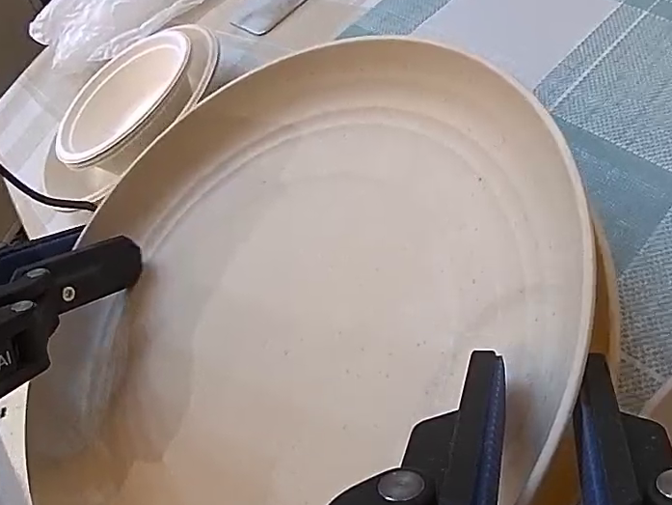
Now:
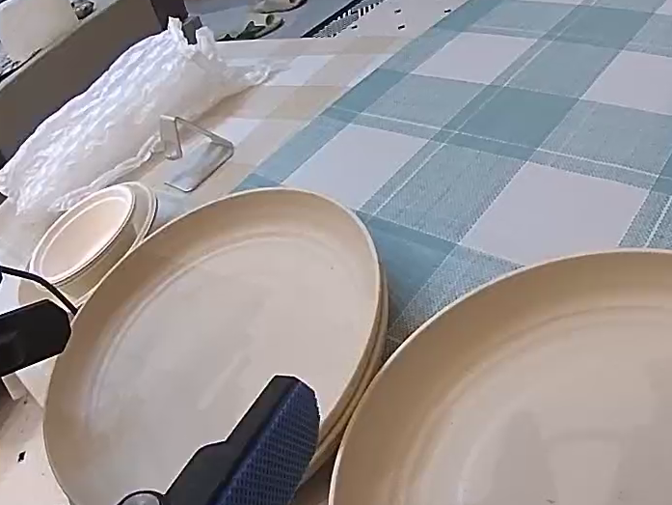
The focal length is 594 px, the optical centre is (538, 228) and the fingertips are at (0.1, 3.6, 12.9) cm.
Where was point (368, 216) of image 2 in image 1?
[549, 110]
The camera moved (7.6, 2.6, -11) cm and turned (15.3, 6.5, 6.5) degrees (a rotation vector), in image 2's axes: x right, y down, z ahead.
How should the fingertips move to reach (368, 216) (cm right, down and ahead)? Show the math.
In image 1: (549, 110)
Lens distortion: small
Corrected for the turn = (549, 110) rotated by (-15.3, -6.5, -6.5) degrees = (477, 273)
Parallax in x = 477 − 368 = 109 px
Pixels from centre = 477 − 538 = -61 px
Depth = (focal length × move right − pixels from centre × move ahead) / parallax = (594 × 7.6 − (-61) × (-11)) / 109 = (4514.4 − 671) / 109 = 3843.4 / 109 = 35.3 cm
Right of the camera ≈ -10.4 cm
Down from the camera ≈ -0.7 cm
Offset = (right, down, depth) − fingertips = (-10.4, -0.7, 35.3) − (0.1, 3.6, 12.9) = (-10.5, -4.3, 22.4) cm
Between the fingers? no
